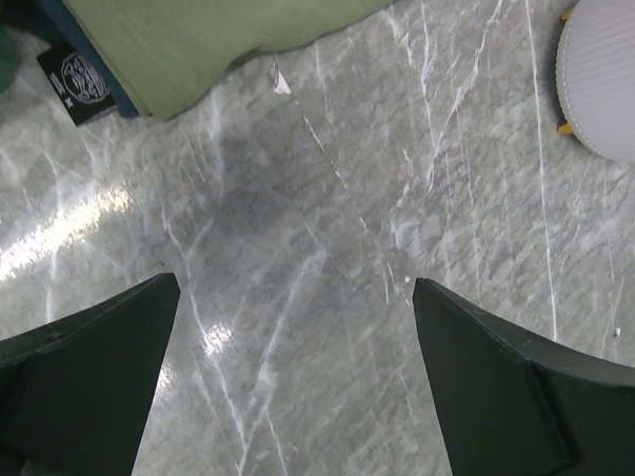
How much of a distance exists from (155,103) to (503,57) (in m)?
0.260

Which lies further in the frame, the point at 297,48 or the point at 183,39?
the point at 297,48

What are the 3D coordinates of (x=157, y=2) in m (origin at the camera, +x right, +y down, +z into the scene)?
(-0.085, -0.125, 0.216)

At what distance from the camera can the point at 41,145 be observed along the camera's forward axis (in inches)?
8.49

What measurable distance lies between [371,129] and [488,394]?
0.730 feet

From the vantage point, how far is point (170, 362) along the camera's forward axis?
0.250 m

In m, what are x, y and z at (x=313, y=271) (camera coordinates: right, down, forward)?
(-0.003, 0.022, 0.278)

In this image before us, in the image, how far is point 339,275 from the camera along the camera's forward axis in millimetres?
285

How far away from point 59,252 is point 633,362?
0.502m

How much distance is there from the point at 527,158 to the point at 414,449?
0.248 m

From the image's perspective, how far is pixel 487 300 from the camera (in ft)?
1.092

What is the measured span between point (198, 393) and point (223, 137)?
0.160 meters

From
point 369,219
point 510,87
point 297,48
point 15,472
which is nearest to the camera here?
point 15,472

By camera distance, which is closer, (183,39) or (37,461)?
(37,461)

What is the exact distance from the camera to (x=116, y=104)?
21.4 centimetres

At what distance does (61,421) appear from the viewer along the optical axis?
0.081 metres

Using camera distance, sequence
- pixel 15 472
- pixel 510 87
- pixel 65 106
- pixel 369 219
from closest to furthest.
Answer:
1. pixel 15 472
2. pixel 65 106
3. pixel 369 219
4. pixel 510 87

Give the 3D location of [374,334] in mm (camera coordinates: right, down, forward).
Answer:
(41, 70, 299)

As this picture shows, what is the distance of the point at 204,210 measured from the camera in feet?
0.816

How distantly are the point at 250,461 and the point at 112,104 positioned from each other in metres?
0.238

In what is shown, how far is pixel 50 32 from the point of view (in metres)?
0.206

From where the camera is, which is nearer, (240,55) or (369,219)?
(240,55)

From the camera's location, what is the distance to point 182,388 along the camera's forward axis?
25.4 centimetres
